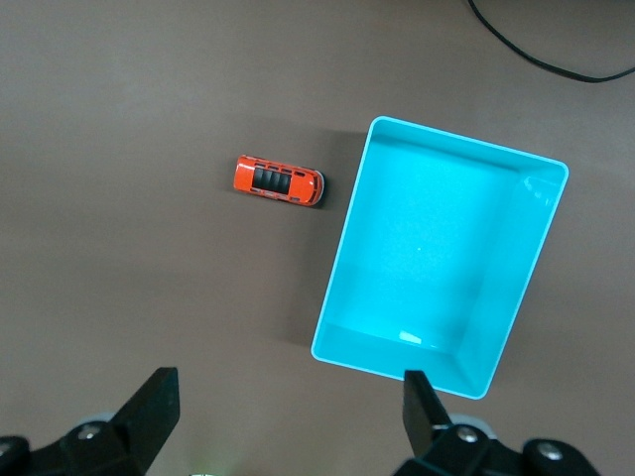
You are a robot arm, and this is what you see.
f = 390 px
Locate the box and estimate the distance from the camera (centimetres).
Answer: (437,249), 57.2cm
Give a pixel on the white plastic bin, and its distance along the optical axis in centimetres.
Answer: I can't see the white plastic bin here.
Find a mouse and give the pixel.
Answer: There isn't a mouse in this view.
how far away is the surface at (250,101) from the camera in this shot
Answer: ~54.9cm
